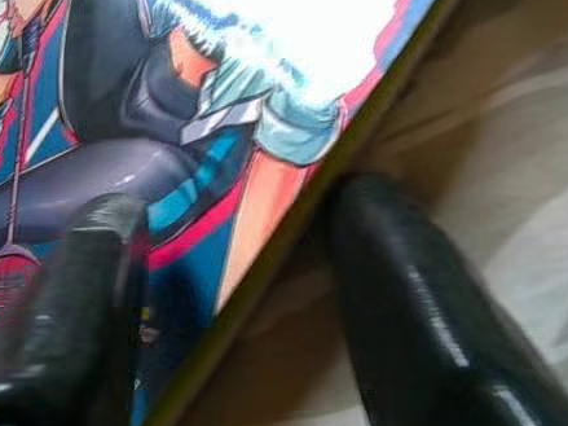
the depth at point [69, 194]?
123 mm
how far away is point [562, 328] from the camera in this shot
80 mm
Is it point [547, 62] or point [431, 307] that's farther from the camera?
Point [547, 62]
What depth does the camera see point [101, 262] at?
69 mm
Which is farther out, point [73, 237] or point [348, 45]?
Point [348, 45]
